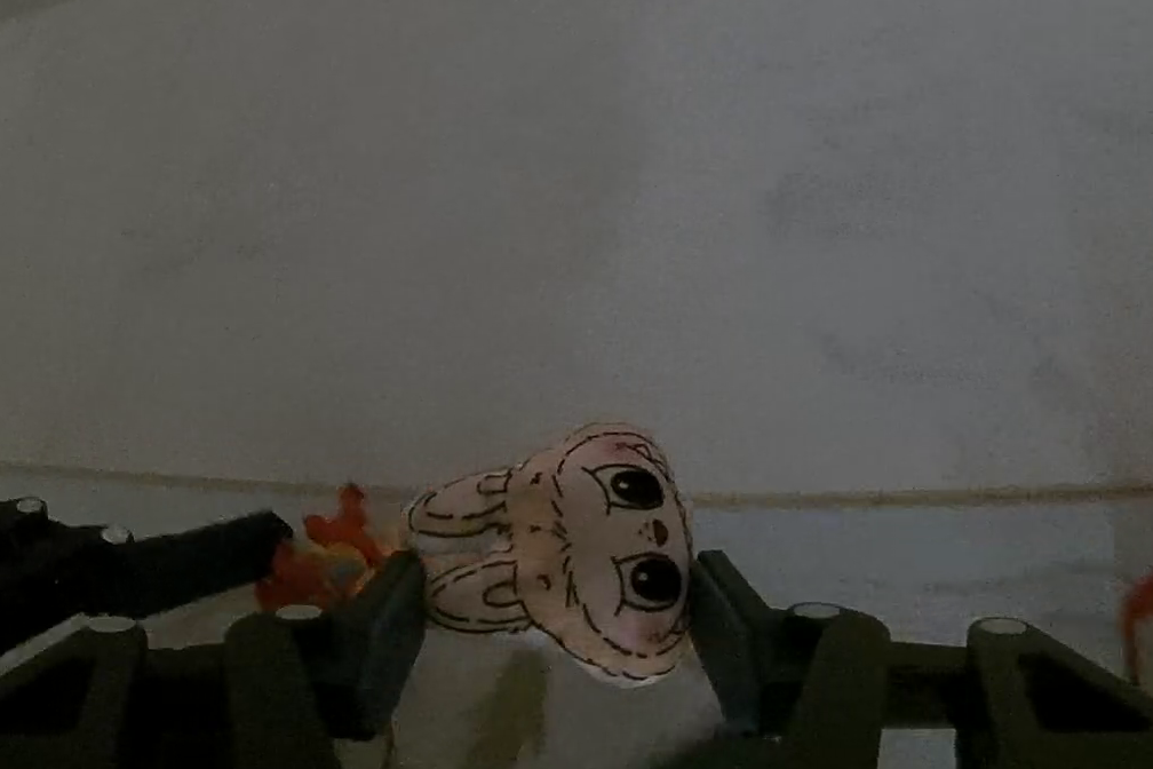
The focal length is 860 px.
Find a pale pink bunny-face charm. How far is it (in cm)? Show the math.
Pixel: (587, 562)
Edge pixels: (520, 465), (598, 669)
Span in pixels = √((598 − 520)² + (669 − 465)²) = 218 px
Physical span ≈ 3.7 cm
Distance = focal length × physical span / span in pixels = 860 × 3.7 / 218 = 14.6 cm
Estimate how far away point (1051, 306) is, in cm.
21.8
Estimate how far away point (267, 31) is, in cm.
36.1
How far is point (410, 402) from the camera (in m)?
0.244
